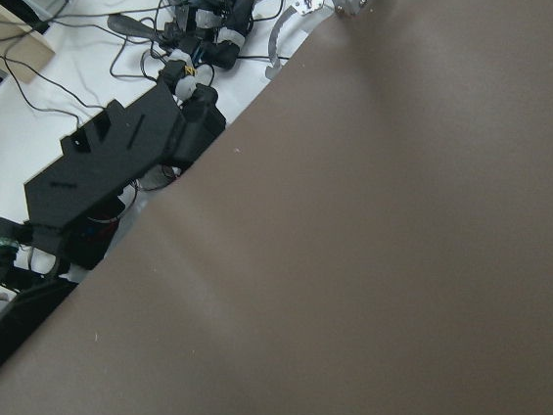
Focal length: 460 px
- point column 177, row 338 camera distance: 46 cm
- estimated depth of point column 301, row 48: 51 cm
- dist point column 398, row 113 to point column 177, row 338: 31 cm
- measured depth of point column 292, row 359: 41 cm
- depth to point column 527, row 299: 36 cm
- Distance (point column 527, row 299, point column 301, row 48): 34 cm
